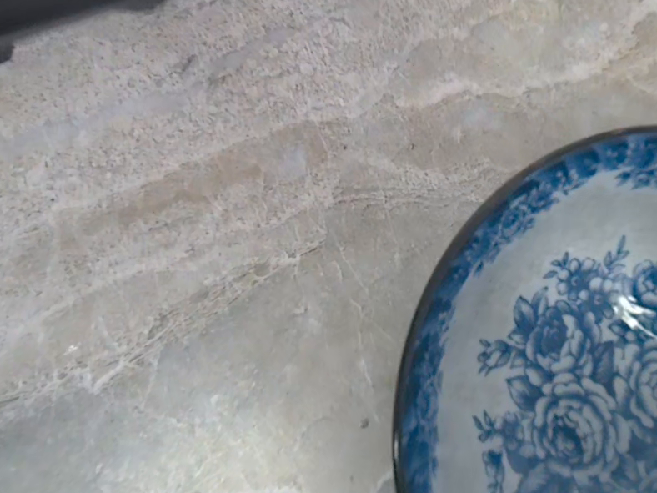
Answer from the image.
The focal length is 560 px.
Prompt: For this image, determine the depth of the surface at (633, 26). Answer in cm.
Response: 16.8 cm.

Prompt: How far does the camera sit from the surface at (259, 486)? Answer in cm.
Response: 17.0 cm.

Prompt: How far is the surface at (162, 60) from me, looking through this camera? Answer in cm.
Response: 19.5 cm.

